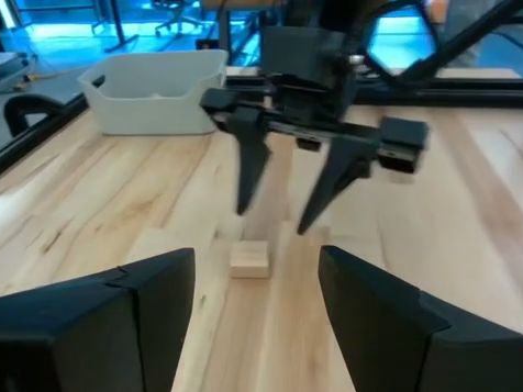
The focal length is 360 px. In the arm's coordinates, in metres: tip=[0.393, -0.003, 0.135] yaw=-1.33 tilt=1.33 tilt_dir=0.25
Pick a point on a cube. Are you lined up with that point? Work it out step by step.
Cube: at (251, 258)
Where the gripper would land if lowered straight down: below the image
Gap right in the image ≈ 0.007 m
Gap up in the image ≈ 0.133 m
Image right, in the arm's axes = (cos(yaw), sin(yaw)) = (cos(-1.33), sin(-1.33)) = (0.238, -0.971)
Image up, in the arm's axes = (-sin(yaw), cos(yaw)) = (0.971, 0.238)
Move = gap right × image right + gap up × image up = 0.007 × (0.238, -0.971) + 0.133 × (0.971, 0.238) = (0.131, 0.025) m
Target = tip + move = (0.393, -0.003) + (0.131, 0.025) = (0.524, 0.022) m
Distance to move = √(0.131² + 0.025²) = 0.133 m
Lined up (within 0.02 m)? 0.133 ≥ 0.02, so no
